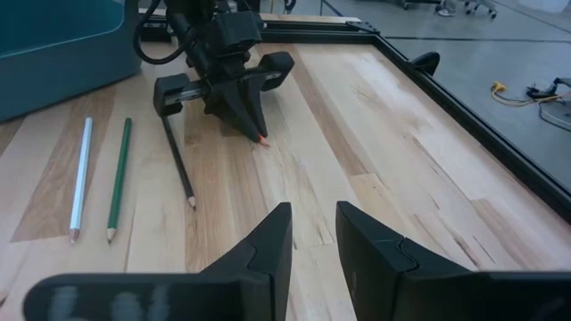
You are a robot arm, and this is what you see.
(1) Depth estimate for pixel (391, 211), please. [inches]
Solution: 12.0 inches
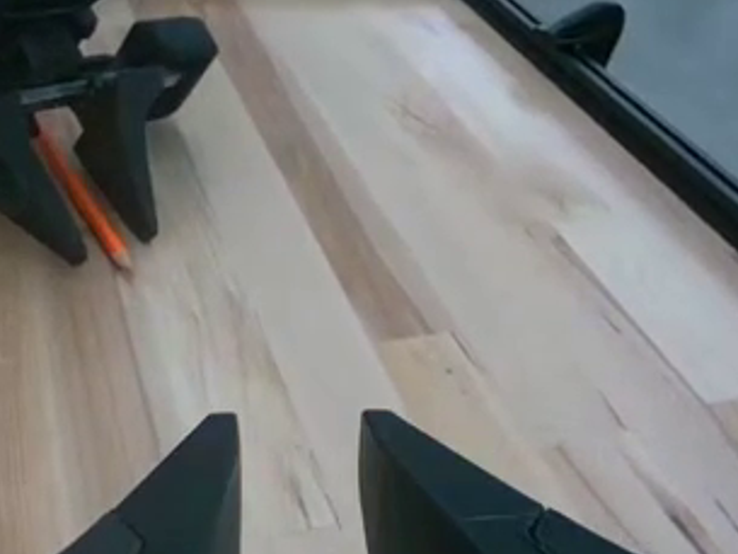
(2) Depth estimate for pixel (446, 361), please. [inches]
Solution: 13.5 inches
